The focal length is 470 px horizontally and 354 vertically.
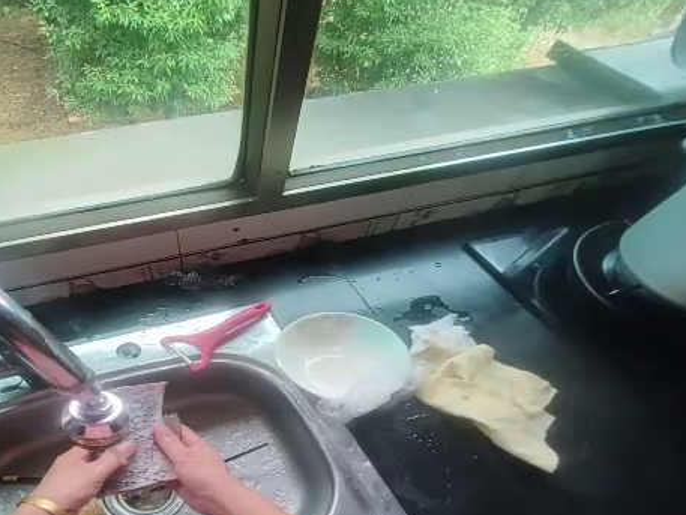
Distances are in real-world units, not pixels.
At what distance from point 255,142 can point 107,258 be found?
24.8 centimetres

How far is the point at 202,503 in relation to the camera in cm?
34.7

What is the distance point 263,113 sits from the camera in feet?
1.684

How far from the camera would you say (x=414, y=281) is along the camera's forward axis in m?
0.728

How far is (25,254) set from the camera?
0.501 metres

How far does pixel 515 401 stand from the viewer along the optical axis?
567 mm

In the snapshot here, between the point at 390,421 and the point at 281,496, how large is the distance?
0.194 metres

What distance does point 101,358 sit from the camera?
51.3cm

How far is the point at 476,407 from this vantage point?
0.543 m

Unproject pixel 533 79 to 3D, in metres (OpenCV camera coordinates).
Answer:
(0.279, -0.351, 0.977)

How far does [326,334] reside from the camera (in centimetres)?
57.2

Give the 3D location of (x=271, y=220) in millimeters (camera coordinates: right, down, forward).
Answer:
(-94, -64, 656)

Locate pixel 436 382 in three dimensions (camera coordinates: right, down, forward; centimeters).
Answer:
(11.0, 19.2, 57.0)

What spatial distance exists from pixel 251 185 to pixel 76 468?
448 millimetres

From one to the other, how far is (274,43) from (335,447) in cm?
50.3

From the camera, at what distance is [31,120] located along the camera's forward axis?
6404 millimetres
